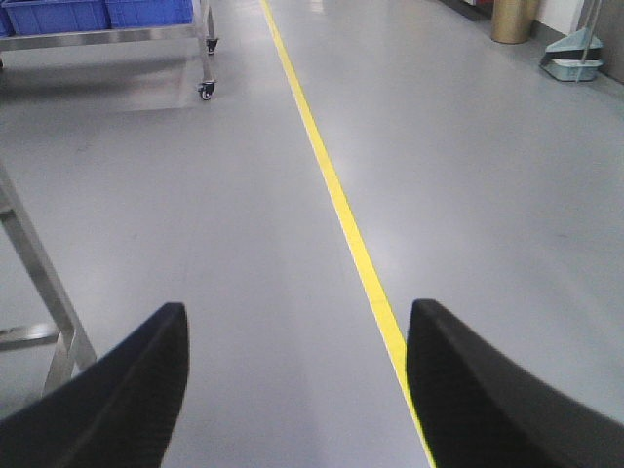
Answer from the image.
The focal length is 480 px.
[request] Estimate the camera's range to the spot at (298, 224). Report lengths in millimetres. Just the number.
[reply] 1745
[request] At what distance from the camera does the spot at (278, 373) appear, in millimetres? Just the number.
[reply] 1254
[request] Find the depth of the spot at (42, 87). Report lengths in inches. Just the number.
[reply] 112.9
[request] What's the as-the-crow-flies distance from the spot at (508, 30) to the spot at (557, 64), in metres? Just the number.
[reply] 0.605
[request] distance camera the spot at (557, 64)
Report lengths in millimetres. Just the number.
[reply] 2662
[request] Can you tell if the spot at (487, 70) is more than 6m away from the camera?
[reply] no
